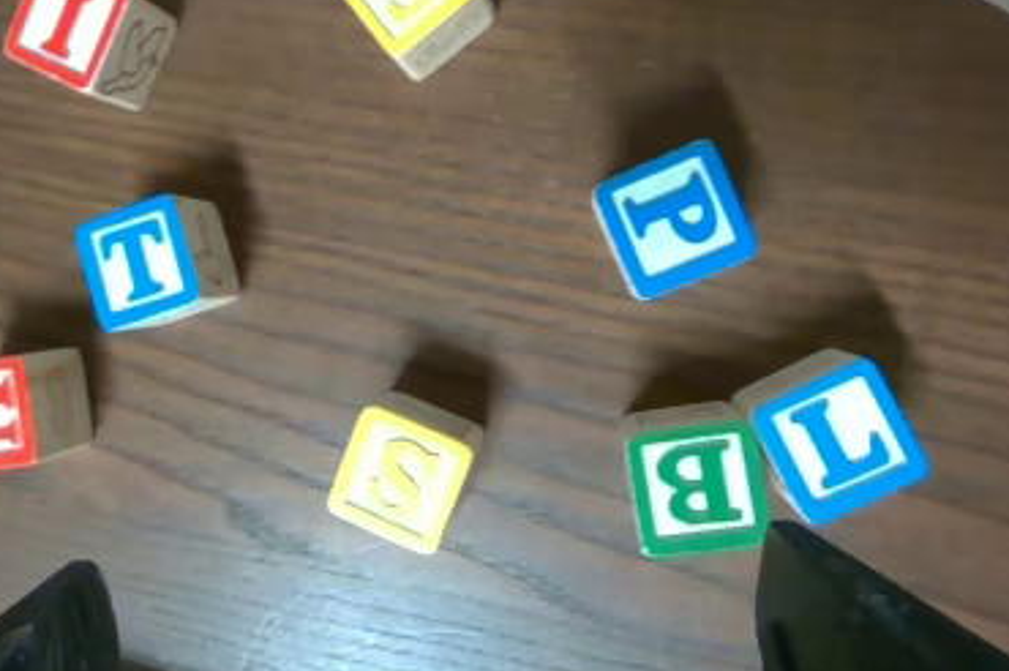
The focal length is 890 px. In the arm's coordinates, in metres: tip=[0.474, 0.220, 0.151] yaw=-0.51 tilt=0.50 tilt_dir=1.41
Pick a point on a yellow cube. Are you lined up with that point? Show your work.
Yellow cube: pixel (413, 440)
Going straight down, the gripper lands at: (513, 443)
Gap right in the image: about -0.023 m
Gap up in the image: about 0.004 m
Image right, in the arm's axes = (cos(yaw), sin(yaw)) = (cos(-0.51), sin(-0.51)) = (0.873, -0.488)
Image up, in the arm's axes = (-sin(yaw), cos(yaw)) = (0.488, 0.873)
Move = gap right * image right + gap up * image up = -0.023 * (0.873, -0.488) + 0.004 * (0.488, 0.873) = (-0.018, 0.015) m
Goal = tip + move = (0.474, 0.220) + (-0.018, 0.015) = (0.456, 0.235) m
Length of the move = sqrt((-0.018)^2 + 0.015^2) = 0.023 m
Lined up (within 0.02 m)? 0.023 >= 0.02, so no
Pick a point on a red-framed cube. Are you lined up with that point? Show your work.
Red-framed cube: pixel (94, 36)
Going straight down, the gripper lands at: (513, 443)
Gap right in the image: about -0.109 m
Gap up in the image: about 0.110 m
Image right, in the arm's axes = (cos(yaw), sin(yaw)) = (cos(-0.51), sin(-0.51)) = (0.873, -0.488)
Image up, in the arm's axes = (-sin(yaw), cos(yaw)) = (0.488, 0.873)
Move = gap right * image right + gap up * image up = -0.109 * (0.873, -0.488) + 0.110 * (0.488, 0.873) = (-0.041, 0.149) m
Goal = tip + move = (0.474, 0.220) + (-0.041, 0.149) = (0.433, 0.369) m
Length of the move = sqrt((-0.041)^2 + 0.149^2) = 0.155 m
Lined up (within 0.02 m)? 0.155 >= 0.02, so no
